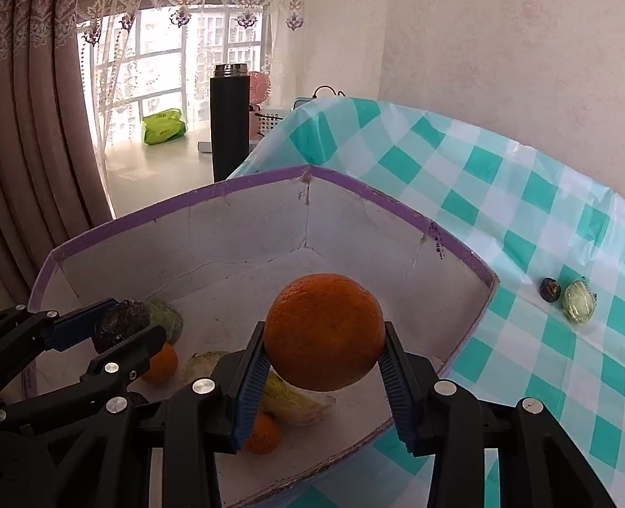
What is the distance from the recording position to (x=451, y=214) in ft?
1.30

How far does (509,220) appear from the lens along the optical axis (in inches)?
15.89

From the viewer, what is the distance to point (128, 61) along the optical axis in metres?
0.76

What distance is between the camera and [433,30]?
2.353 ft

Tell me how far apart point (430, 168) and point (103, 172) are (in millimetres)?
760

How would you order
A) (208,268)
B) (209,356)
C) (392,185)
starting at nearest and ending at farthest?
(209,356) → (208,268) → (392,185)

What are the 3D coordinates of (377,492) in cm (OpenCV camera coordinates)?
(4.7, 18.0, 17.0)

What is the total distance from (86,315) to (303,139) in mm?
306

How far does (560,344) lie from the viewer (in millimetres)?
270

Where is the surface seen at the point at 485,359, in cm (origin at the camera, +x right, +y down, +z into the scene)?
(18.3, 11.2, 26.7)

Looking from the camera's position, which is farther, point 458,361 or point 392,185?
point 392,185

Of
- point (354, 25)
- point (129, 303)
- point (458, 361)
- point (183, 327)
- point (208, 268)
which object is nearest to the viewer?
point (129, 303)

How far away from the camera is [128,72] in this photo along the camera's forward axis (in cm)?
78.8

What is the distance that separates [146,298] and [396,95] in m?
0.84

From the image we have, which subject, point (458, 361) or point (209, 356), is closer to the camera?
point (209, 356)

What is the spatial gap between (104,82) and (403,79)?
2.862 ft

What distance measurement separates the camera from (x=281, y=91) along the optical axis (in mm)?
1034

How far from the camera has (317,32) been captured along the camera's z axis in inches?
31.43

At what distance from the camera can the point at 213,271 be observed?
0.34 metres

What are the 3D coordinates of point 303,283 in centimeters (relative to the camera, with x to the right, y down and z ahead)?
(-0.3, 1.0, 10.4)

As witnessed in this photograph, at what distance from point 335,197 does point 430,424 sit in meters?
0.29

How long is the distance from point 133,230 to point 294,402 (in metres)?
0.21

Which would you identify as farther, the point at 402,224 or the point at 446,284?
the point at 402,224
